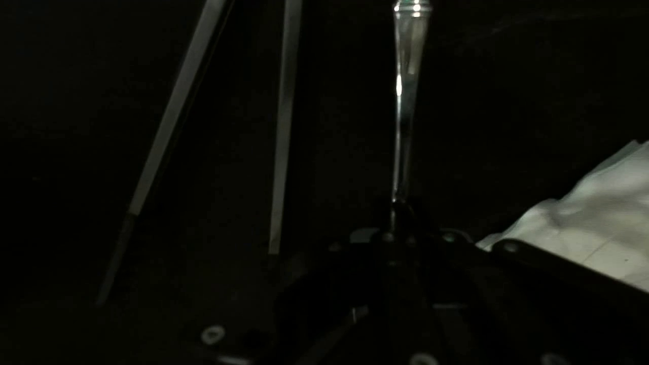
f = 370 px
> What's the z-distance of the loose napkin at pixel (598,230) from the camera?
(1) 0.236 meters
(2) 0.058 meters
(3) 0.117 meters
1
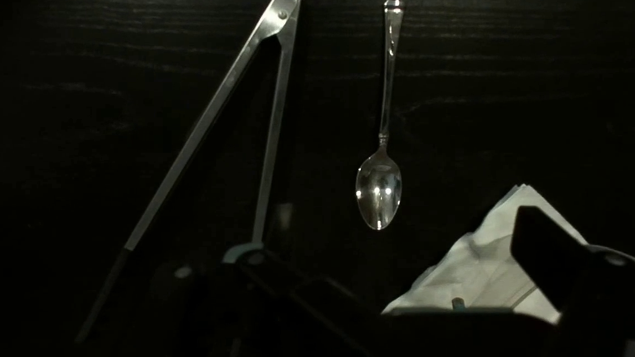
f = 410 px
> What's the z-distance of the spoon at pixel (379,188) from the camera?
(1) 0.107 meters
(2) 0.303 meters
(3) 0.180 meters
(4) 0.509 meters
2
